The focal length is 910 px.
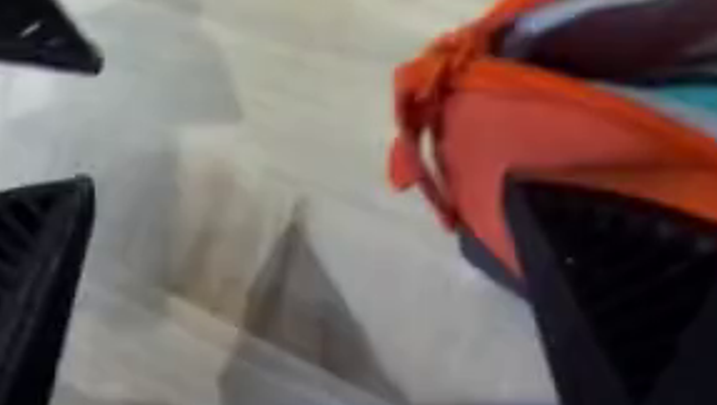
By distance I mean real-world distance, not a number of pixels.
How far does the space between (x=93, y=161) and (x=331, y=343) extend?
11.5 cm

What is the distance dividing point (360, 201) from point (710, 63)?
0.112 m

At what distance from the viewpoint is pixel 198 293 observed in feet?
0.982

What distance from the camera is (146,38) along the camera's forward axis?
12.94 inches

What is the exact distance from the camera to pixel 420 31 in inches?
11.31

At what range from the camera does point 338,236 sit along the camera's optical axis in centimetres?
28.5

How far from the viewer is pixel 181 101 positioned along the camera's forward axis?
317 mm

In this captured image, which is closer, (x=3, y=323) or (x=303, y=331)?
(x=3, y=323)

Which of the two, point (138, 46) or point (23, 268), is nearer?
point (23, 268)

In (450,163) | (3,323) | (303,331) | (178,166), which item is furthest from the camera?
(178,166)

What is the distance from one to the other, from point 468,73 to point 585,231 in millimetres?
59

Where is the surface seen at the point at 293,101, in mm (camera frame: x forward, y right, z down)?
(300, -22, -34)

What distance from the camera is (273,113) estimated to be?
302mm

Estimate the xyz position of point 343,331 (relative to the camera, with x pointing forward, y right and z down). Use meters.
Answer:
(0.278, -0.005, 0.038)

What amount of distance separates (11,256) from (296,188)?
14.7 cm

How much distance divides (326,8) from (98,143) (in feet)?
0.321

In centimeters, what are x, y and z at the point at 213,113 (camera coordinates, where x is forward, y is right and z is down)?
(31.1, -5.0, -3.1)

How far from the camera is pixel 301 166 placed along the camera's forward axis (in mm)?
295

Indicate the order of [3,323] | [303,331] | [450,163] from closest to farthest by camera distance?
1. [3,323]
2. [450,163]
3. [303,331]

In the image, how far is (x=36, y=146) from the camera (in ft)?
1.110

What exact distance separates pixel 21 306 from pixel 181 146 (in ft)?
0.588

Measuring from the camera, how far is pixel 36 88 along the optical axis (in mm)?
344

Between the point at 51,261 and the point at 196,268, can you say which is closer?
the point at 51,261
